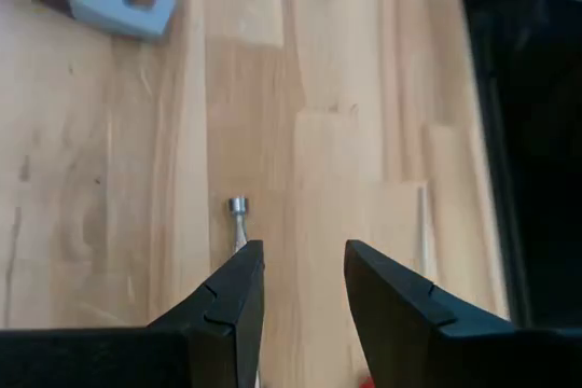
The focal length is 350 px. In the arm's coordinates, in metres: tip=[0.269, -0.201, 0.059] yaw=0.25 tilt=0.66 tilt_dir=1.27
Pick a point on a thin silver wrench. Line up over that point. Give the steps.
Thin silver wrench: at (238, 207)
Going straight down, the gripper lands at: (248, 262)
Gap right in the picture ≈ -0.007 m
Gap up in the picture ≈ 0.026 m
Picture right, in the arm's axes = (cos(yaw), sin(yaw)) = (cos(0.25), sin(0.25)) = (0.969, 0.247)
Picture up, in the arm's axes = (-sin(yaw), cos(yaw)) = (-0.247, 0.969)
Move = gap right · picture right + gap up · picture up = -0.007 · (0.969, 0.247) + 0.026 · (-0.247, 0.969) = (-0.013, 0.023) m
Goal = tip + move = (0.269, -0.201) + (-0.013, 0.023) = (0.256, -0.178) m
Distance to move = √((-0.013)² + 0.023²) = 0.026 m
Lined up to begin with (within 0.02 m)? 0.026 ≥ 0.02, so no
